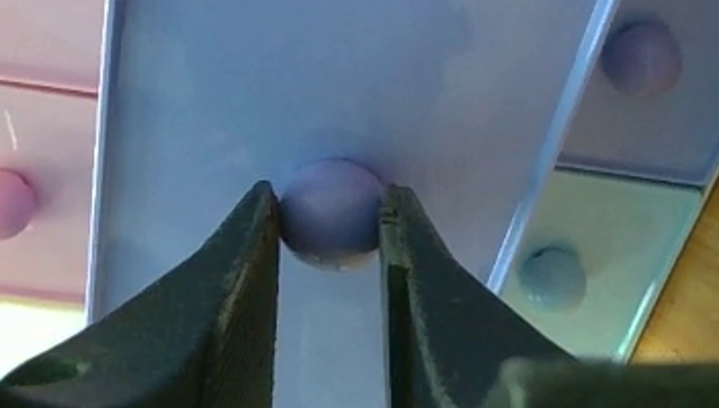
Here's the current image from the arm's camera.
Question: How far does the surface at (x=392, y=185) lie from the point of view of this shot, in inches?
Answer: 5.7

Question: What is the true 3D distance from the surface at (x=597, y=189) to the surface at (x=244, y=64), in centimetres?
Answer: 14.4

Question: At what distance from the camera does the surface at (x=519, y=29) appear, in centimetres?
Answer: 13.5

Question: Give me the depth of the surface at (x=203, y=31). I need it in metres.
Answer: 0.133

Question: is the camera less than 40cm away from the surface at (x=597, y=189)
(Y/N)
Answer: Y.

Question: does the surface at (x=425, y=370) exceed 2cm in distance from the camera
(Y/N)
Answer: Y.

